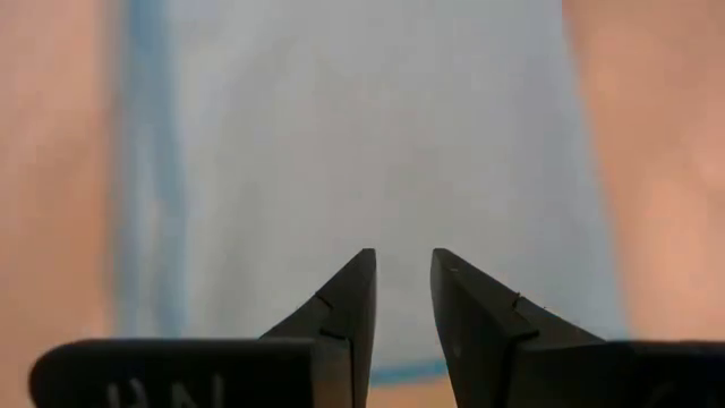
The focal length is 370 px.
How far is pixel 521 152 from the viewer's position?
0.161m

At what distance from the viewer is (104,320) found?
140 millimetres

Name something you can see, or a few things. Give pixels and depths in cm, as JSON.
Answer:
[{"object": "blue towel", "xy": [374, 160], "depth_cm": 15.6}]

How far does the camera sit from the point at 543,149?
162mm

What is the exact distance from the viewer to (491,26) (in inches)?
6.64

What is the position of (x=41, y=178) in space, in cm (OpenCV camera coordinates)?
(-13.1, -1.2, 14.6)

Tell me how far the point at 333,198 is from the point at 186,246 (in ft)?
0.203

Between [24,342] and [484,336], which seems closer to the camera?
[484,336]

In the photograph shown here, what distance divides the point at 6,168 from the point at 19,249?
3.4 centimetres

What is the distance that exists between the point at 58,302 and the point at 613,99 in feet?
0.819

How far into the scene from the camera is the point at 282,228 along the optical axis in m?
0.150

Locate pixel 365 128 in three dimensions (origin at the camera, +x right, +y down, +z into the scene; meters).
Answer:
(0.000, -0.034, 0.158)

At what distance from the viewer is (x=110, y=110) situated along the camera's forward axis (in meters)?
0.152

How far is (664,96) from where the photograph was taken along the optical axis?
0.553 ft

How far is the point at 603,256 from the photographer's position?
15.6 cm

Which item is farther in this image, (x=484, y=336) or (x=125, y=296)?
(x=125, y=296)

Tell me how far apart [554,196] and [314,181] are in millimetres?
104
